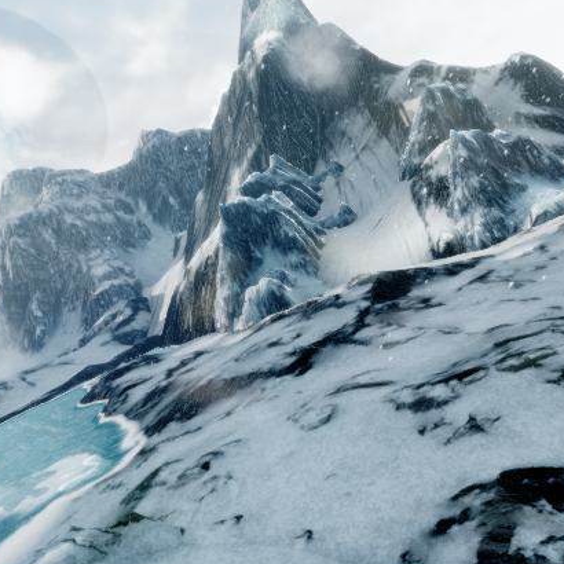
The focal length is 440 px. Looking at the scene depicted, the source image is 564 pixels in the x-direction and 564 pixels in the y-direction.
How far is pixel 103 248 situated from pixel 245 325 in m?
47.8

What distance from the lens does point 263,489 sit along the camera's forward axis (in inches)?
233

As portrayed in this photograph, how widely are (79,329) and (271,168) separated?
34.3 m

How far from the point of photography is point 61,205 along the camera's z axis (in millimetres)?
71227

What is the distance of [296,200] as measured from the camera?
1392 inches

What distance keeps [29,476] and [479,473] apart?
14.6 meters

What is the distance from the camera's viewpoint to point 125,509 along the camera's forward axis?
7229 mm

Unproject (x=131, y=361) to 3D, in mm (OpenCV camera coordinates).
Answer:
(-8598, 4567, 25068)

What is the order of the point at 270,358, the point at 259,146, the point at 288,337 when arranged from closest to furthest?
the point at 270,358 < the point at 288,337 < the point at 259,146

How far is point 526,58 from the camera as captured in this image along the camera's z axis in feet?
110

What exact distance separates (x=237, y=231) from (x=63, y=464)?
18.0 metres

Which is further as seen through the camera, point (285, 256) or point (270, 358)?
point (285, 256)

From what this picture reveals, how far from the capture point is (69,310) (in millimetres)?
59011

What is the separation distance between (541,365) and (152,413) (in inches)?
462

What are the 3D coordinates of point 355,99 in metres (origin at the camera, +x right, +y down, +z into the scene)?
(7.11, -17.41, 43.63)

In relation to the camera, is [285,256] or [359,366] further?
[285,256]

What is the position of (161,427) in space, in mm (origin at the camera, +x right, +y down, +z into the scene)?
(-3302, 4000, 11891)

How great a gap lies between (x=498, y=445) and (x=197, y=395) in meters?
8.99

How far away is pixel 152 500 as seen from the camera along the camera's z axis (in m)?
6.96

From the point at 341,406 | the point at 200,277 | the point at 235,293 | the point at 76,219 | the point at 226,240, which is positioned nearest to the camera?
the point at 341,406

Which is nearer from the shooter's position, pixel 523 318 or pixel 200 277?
pixel 523 318

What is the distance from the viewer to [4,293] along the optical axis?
63.3 meters

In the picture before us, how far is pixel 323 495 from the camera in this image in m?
5.16
